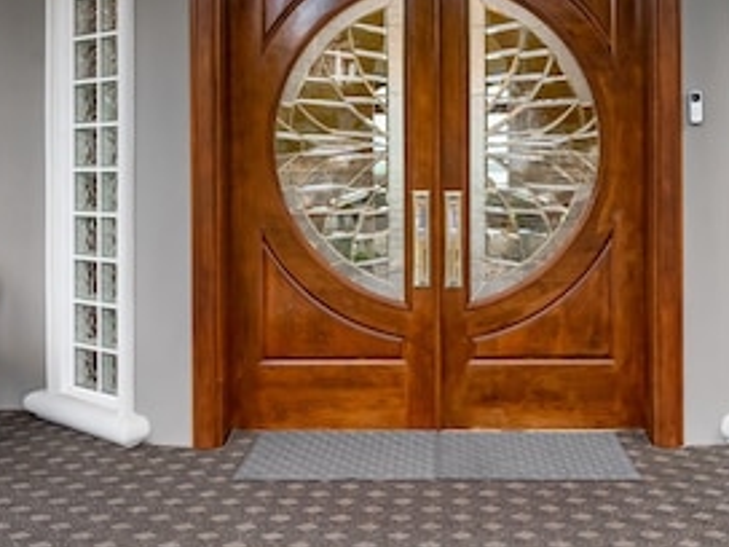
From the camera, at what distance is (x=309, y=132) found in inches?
166

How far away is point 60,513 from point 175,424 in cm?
73

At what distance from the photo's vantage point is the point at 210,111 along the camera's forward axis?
395 centimetres

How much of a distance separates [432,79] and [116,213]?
145 cm

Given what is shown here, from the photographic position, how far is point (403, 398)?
4.26 metres

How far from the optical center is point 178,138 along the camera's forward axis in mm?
4008

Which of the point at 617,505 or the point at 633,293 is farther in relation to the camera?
the point at 633,293

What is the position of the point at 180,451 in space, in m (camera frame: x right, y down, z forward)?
(-0.73, 0.70, 4.06)

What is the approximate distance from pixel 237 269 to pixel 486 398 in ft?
3.96

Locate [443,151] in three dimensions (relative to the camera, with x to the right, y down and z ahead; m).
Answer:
(0.34, -0.53, 4.12)

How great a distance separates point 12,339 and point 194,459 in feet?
3.81

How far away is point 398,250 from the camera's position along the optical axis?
423cm

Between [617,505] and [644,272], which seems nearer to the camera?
[617,505]

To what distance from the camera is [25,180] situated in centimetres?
445

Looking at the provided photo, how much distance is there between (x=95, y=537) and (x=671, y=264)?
235cm

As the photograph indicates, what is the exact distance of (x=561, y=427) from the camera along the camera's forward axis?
4210 mm

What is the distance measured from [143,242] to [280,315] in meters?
0.66

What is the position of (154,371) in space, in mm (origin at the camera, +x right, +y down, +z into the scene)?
(-854, 388, 4131)

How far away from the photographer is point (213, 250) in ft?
13.3

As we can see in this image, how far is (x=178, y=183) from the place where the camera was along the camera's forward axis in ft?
13.2
